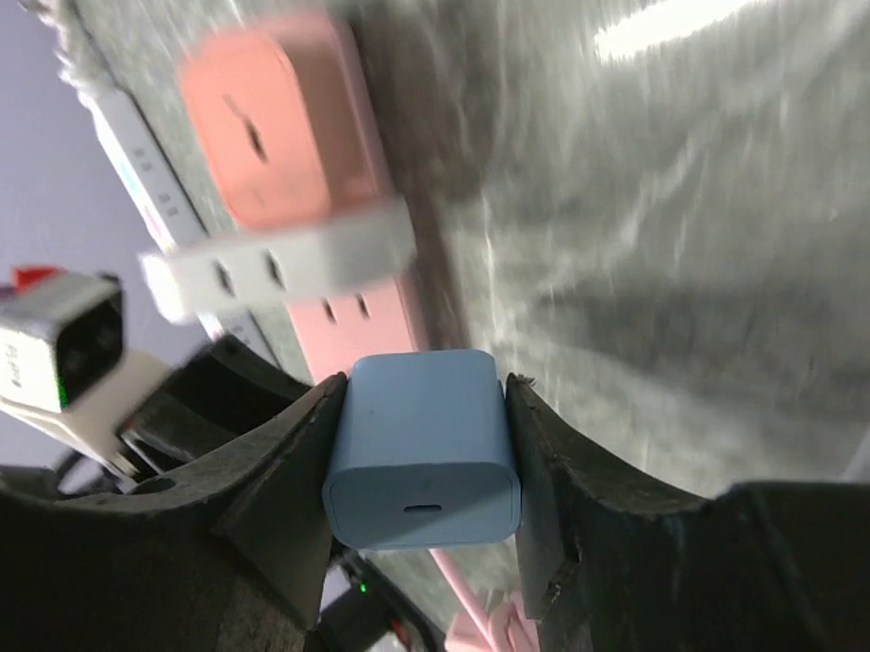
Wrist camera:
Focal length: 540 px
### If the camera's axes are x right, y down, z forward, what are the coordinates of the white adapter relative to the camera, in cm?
-3.9, -1.3, 12.7

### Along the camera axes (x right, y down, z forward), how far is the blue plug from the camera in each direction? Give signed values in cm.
-0.4, 2.7, 11.1

